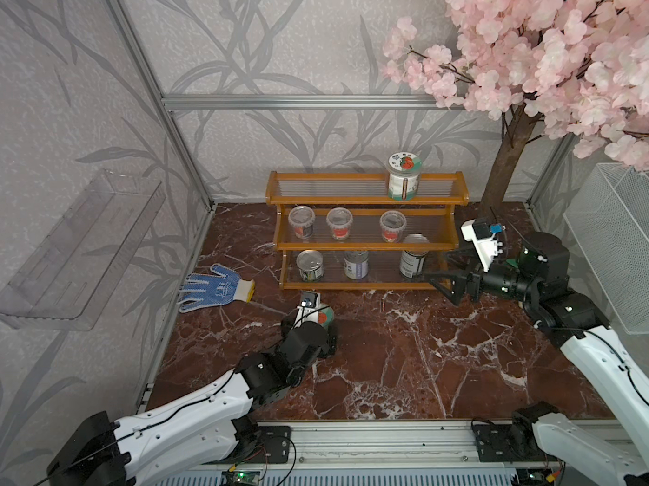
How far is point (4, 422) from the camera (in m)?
0.557
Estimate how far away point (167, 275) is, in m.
1.033
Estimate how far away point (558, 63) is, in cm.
48.3
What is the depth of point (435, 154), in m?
1.138
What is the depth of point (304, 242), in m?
0.955
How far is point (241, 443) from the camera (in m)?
0.633
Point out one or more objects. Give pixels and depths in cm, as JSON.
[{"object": "circuit board", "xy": [534, 482], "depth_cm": 74.7}, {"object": "purple flower seed can", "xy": [356, 264], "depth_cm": 95.7}, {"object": "green circuit board", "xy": [229, 479], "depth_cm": 71.0}, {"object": "blue dotted work glove", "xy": [200, 291], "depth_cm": 99.3}]
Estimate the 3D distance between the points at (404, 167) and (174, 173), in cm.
74.5
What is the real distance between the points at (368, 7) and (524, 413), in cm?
94.7
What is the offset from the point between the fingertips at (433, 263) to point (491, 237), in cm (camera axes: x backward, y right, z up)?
8.9, 8.1, 5.5
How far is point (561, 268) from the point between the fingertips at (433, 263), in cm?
22.6
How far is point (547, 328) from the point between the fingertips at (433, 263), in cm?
23.2
